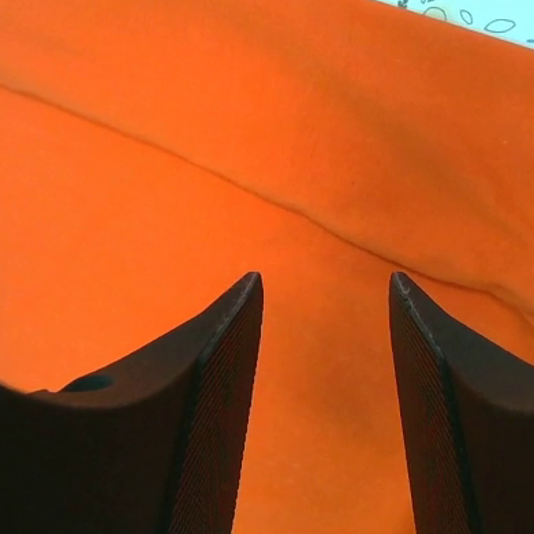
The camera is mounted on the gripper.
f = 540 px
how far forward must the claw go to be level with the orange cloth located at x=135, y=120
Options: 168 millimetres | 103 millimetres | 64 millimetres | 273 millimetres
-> 103 millimetres
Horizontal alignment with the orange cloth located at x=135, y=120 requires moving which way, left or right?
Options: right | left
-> left
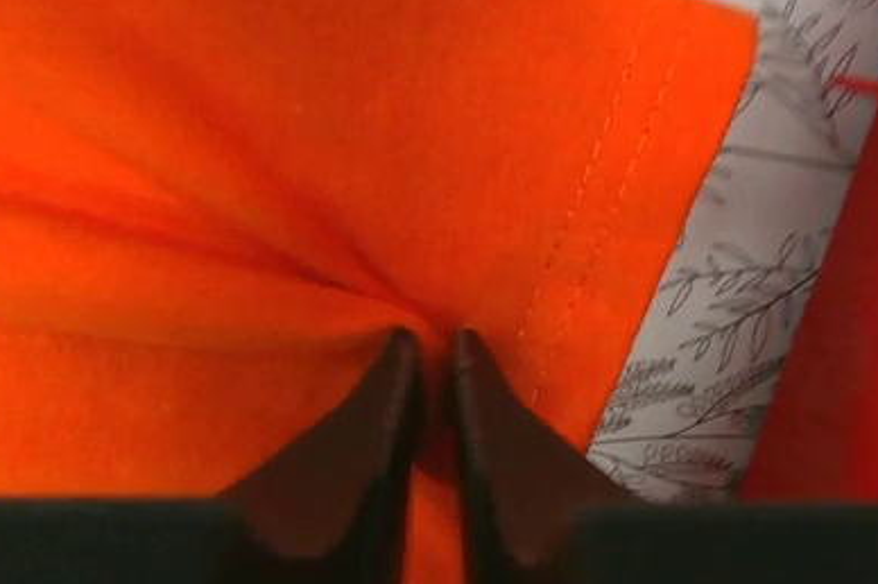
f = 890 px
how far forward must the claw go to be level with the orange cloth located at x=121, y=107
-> 20 millimetres.
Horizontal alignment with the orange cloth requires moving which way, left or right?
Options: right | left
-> left
